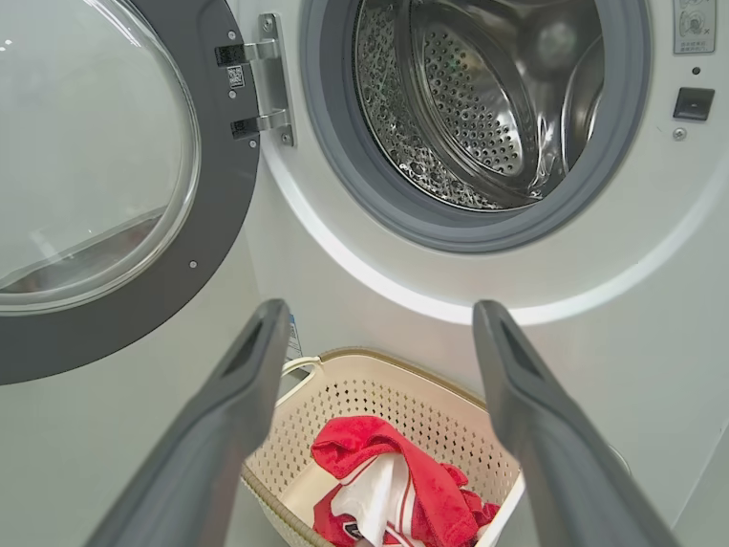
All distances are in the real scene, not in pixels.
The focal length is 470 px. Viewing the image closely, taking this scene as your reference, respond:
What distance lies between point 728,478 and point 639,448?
23.7 cm

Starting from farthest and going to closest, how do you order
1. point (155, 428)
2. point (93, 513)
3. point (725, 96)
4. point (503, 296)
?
point (155, 428) > point (93, 513) > point (503, 296) > point (725, 96)

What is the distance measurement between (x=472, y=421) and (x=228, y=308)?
611 millimetres

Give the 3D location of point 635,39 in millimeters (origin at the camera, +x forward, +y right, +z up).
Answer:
(335, 191, 165)

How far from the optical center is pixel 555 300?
0.449 meters

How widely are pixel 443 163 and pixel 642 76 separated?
502 millimetres

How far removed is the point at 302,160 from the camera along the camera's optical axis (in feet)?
1.834

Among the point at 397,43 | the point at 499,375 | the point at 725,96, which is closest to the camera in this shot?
the point at 499,375

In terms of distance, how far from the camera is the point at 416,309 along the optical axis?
0.530 meters

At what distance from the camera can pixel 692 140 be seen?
0.338 metres

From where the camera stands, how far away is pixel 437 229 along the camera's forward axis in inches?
19.41

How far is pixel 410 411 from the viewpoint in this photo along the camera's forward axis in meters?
0.586

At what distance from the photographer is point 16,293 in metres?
0.373

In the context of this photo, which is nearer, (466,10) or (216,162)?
(216,162)

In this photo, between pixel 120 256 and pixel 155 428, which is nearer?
pixel 120 256

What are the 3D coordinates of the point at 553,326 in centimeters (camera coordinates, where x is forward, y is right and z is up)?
(44.3, 18.1, -5.1)

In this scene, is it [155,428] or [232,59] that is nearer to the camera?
[232,59]

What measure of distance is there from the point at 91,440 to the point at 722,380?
2.611 feet

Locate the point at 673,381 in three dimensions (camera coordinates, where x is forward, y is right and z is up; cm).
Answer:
(40.2, 27.4, -9.5)

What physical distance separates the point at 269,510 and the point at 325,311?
0.871ft

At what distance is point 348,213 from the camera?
0.555 metres

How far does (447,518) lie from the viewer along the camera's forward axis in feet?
1.424

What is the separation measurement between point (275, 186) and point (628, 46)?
15.08 inches
